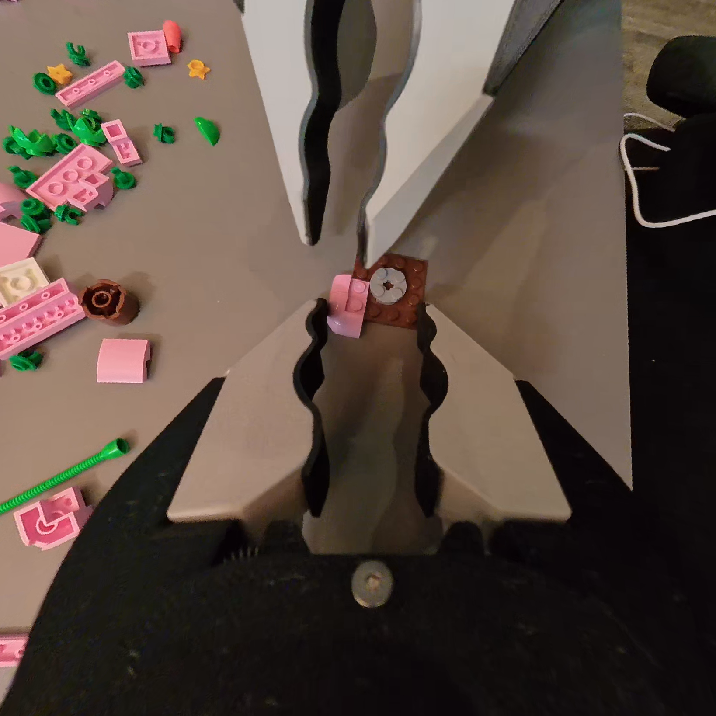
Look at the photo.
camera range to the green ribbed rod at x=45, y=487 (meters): 0.13
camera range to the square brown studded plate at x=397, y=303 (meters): 0.15
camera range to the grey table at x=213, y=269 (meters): 0.15
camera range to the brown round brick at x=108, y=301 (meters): 0.14
